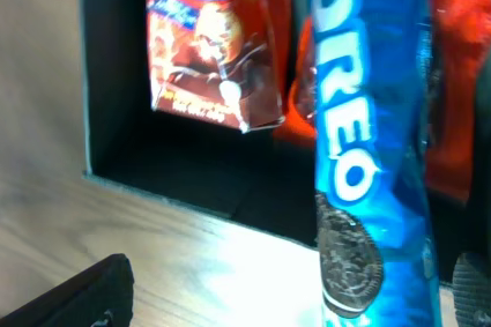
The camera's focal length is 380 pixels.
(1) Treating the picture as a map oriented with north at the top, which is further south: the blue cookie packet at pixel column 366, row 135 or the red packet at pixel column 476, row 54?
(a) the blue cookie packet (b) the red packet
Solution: a
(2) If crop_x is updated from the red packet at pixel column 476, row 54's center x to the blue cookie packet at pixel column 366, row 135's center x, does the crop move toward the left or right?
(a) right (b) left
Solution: b
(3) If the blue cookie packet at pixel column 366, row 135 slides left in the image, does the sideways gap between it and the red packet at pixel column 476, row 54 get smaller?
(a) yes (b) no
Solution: b
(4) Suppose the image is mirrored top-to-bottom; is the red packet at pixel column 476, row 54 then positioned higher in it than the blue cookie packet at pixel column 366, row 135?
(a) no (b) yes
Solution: a
